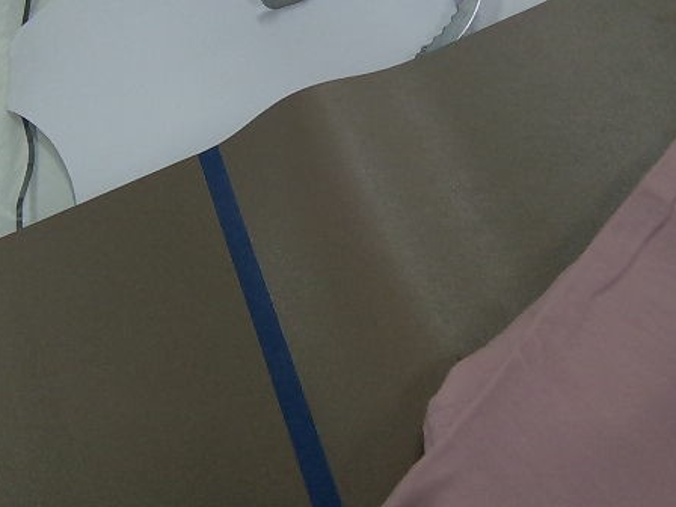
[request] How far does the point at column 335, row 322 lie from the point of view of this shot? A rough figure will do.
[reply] 27 centimeters.
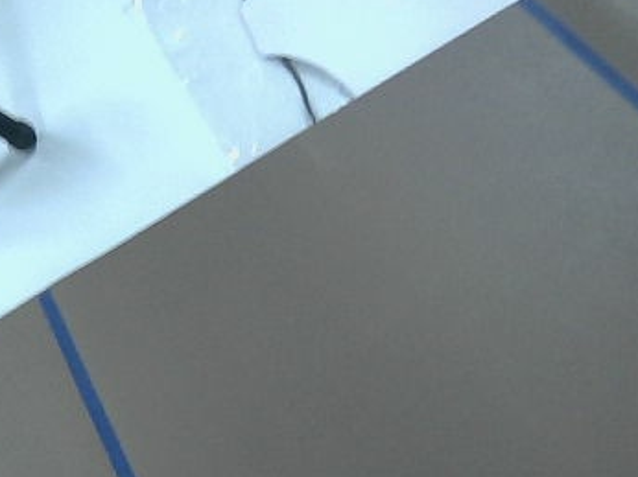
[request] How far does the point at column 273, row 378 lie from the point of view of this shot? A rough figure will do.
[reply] 53 centimeters.
